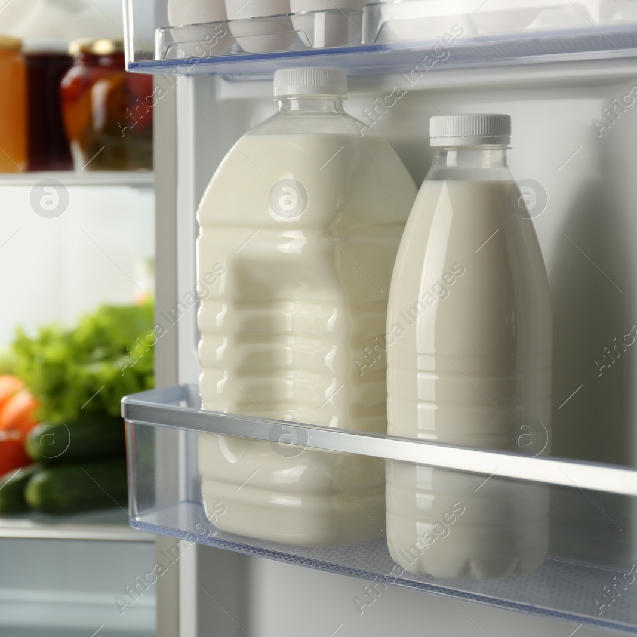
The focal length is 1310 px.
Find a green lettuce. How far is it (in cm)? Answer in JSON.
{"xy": [89, 361], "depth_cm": 114.4}
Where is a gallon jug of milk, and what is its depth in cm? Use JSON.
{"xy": [301, 313], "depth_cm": 85.4}
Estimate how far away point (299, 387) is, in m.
0.858
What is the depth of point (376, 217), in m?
0.842
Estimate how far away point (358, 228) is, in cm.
84.0
